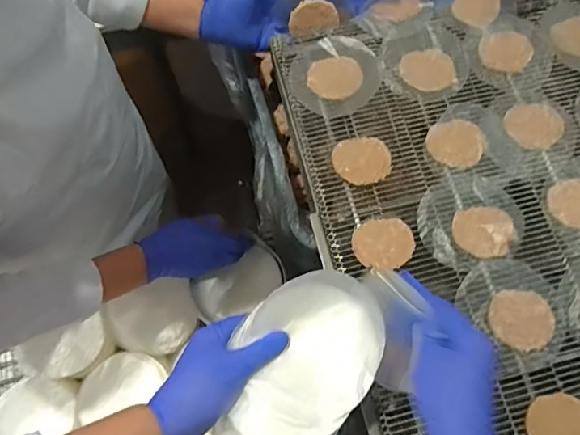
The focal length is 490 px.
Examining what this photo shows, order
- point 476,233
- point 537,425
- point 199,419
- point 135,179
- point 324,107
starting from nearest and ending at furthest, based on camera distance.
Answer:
point 199,419
point 537,425
point 476,233
point 324,107
point 135,179

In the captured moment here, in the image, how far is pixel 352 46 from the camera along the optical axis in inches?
26.19

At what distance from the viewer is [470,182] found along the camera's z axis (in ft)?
1.984

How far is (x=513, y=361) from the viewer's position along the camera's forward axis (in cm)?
53.5

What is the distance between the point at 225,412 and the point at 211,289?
333 millimetres

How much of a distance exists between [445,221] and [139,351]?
49.5cm

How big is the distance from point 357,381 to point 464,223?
0.835 feet

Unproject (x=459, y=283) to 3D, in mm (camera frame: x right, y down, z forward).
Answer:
(197, 77, 563)

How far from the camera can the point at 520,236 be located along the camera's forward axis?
22.60 inches

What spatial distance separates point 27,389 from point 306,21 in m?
0.675

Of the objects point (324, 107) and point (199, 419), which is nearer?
point (199, 419)

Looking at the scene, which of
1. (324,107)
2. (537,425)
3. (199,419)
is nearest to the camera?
(199,419)

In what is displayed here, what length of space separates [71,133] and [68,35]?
4.28 inches

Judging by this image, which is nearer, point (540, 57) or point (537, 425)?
point (537, 425)

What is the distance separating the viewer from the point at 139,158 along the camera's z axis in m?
0.718

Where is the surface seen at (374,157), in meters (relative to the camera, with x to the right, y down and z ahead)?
(0.106, -0.076, 0.612)

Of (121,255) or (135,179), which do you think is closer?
(121,255)

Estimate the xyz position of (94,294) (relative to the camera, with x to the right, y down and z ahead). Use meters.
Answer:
(-0.240, 0.095, 0.601)

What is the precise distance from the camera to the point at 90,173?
58.7 centimetres

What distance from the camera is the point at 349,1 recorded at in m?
0.710

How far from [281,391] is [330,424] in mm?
49

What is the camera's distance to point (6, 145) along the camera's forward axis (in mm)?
441

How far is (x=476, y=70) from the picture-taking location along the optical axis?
656 mm
